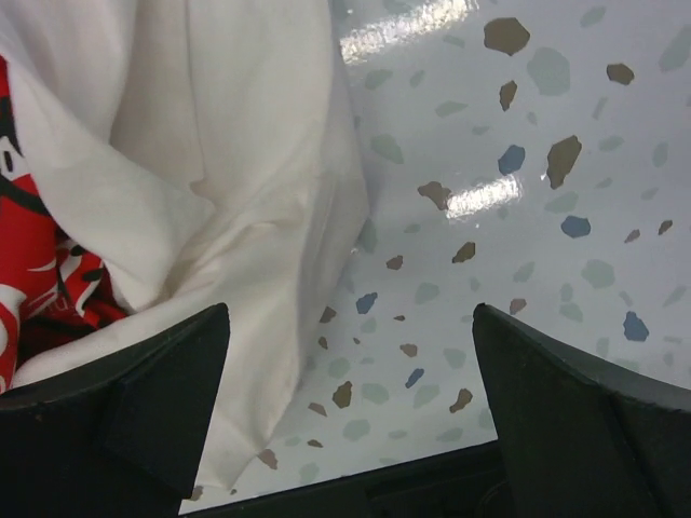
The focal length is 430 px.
(1) The surface at (454, 330) closer than 490 millimeters to the lens? Yes or no?
Solution: yes
(2) Would you say the surface at (157, 70) lies more than 160 millimeters from where the camera is? Yes or no?
Solution: yes
(3) Compute the depth of the surface at (89, 325) in camera coordinates.
Solution: 241 millimeters
(4) In terms of distance to the camera, which is greater: the surface at (544, 365) or the surface at (176, 57)?
Solution: the surface at (176, 57)
(5) For this image, determine the depth of the surface at (65, 145).
Solution: 163 millimeters
(6) Find the distance between the surface at (157, 70) and the surface at (176, 57).
Solution: 12 millimeters
(7) Please estimate how far the surface at (89, 325) lies from the surface at (544, 365).
Solution: 243 millimeters
(8) How far away does the surface at (282, 89) sit from the point where this was shot?
Solution: 210 millimeters
